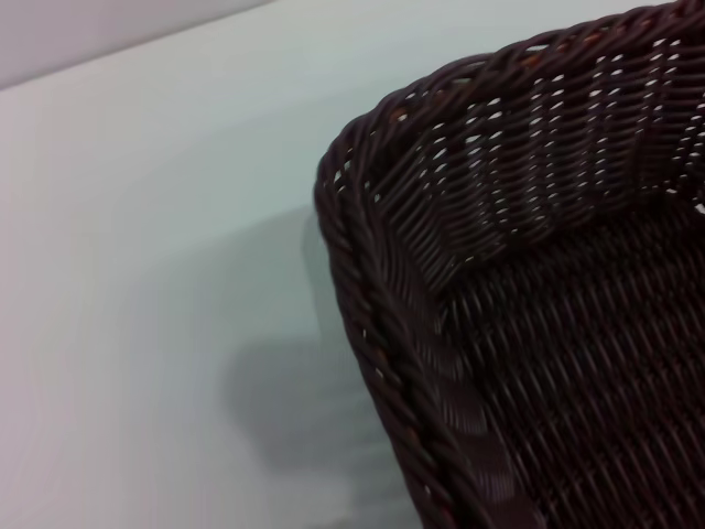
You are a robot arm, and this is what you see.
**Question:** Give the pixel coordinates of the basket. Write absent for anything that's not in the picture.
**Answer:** [529, 298]

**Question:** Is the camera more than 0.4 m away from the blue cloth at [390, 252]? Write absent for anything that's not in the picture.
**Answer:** absent

